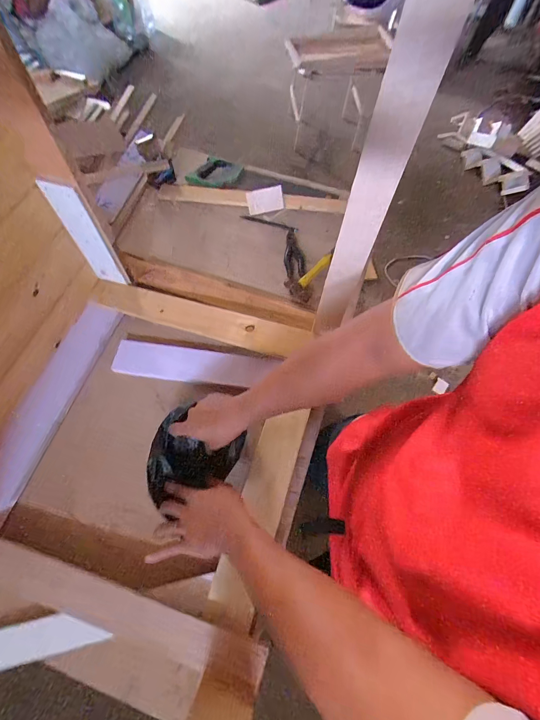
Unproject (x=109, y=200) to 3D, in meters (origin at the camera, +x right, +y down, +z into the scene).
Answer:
(-0.477, -0.476, 0.963)

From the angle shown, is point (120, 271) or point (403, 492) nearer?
point (403, 492)

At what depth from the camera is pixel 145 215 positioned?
1030 mm

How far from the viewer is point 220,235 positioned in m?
1.029

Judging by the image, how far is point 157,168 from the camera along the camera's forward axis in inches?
35.99

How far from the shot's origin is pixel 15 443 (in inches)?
26.52

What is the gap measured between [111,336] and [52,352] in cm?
13.7

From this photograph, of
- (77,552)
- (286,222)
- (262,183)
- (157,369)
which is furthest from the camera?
(262,183)

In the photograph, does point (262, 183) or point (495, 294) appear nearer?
point (495, 294)

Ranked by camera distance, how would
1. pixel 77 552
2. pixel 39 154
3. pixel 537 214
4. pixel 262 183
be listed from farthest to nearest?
pixel 262 183, pixel 77 552, pixel 39 154, pixel 537 214

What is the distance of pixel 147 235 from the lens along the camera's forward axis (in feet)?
3.569

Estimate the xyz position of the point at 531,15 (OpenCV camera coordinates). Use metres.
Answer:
(0.224, -0.296, 0.277)

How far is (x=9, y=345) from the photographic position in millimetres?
724

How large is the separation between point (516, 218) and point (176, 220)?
960 millimetres

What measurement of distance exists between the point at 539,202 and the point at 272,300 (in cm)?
57.9

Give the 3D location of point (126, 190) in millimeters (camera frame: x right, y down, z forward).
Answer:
(-425, -502, 960)

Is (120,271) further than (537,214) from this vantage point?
Yes

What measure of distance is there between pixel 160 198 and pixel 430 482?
1002 mm

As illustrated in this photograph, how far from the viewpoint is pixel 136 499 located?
2.077 feet

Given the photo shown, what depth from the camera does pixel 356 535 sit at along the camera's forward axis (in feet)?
1.346

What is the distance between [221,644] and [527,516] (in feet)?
1.582

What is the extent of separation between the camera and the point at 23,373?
0.722m

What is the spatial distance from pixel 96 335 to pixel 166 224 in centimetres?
47.7
